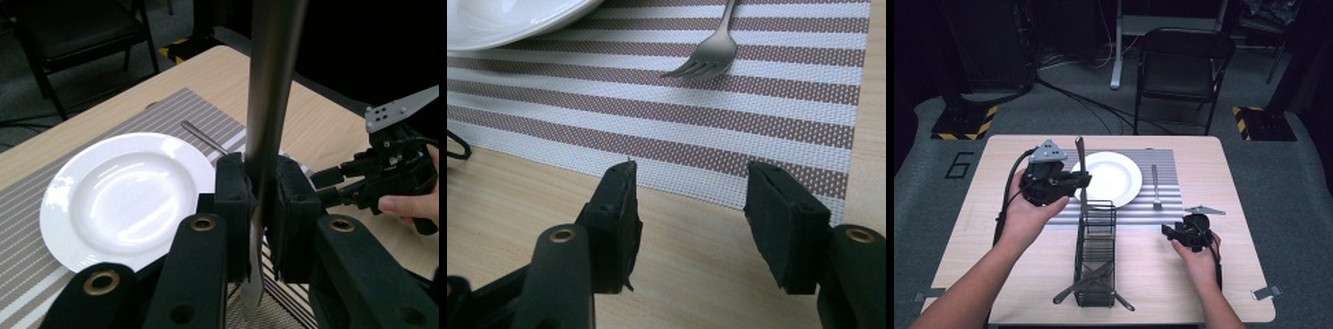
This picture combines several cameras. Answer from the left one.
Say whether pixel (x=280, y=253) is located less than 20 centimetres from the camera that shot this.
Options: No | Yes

Yes

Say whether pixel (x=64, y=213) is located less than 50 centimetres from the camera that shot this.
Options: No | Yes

Yes

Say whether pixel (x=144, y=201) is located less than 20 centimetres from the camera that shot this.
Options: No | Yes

No

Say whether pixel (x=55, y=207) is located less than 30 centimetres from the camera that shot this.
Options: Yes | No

No

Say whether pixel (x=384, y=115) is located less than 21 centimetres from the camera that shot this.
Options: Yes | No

No

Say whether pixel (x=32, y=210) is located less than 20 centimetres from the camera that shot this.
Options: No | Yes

No

